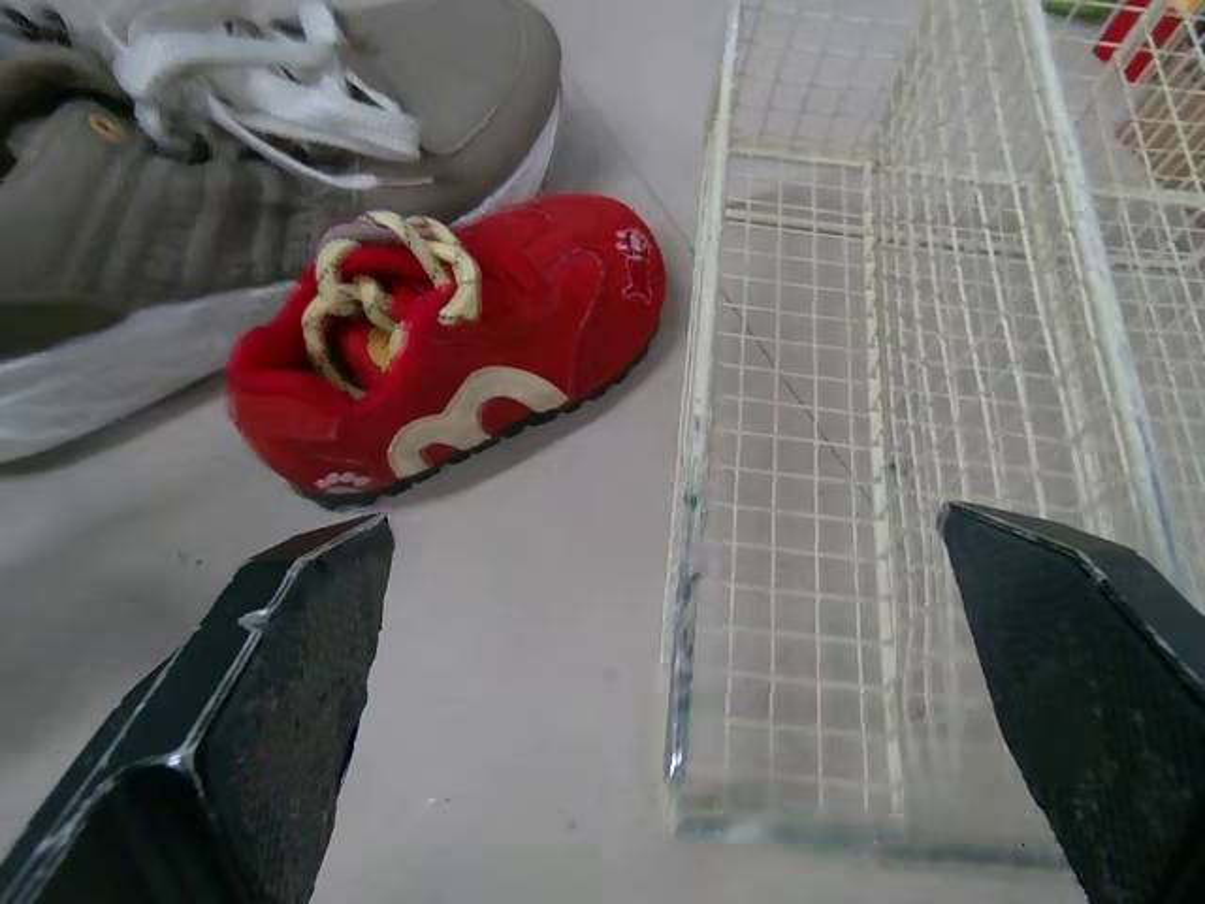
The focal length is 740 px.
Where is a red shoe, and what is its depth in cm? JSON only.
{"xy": [424, 339], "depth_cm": 21.1}
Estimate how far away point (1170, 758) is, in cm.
6.2
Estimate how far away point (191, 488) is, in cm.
25.4
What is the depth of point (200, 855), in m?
0.06
